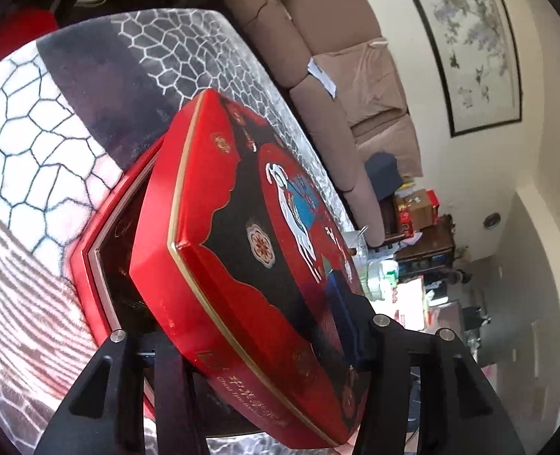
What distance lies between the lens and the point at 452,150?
1695 millimetres

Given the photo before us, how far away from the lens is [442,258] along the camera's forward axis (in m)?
2.381

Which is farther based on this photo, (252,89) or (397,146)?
(397,146)

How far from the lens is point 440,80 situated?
4.027 ft

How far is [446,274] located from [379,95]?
2.815m

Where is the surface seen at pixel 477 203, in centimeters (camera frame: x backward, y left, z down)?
(-209.2, -246.6, -26.9)

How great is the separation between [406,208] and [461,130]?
0.993 m

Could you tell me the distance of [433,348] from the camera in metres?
0.064

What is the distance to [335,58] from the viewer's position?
1058mm

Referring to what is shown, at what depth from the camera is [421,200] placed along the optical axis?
210.4 centimetres

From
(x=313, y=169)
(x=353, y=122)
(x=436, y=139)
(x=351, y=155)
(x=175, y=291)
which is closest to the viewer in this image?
(x=175, y=291)

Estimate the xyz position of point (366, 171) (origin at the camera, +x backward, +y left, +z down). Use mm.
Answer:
(-1536, -622, -395)

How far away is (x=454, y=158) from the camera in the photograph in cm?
176.2

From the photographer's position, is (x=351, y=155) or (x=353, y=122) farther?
(x=353, y=122)

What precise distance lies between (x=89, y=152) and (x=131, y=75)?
97 mm

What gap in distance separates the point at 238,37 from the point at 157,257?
49.6 cm

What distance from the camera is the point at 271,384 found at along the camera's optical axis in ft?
0.211

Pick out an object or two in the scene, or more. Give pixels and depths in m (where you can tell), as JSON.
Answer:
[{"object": "beige sofa", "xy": [341, 72], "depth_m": 1.108}, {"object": "framed painting", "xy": [468, 53]}, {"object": "red box", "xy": [94, 251]}, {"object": "red lid", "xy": [251, 248]}, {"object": "patterned cloth", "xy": [38, 135]}]
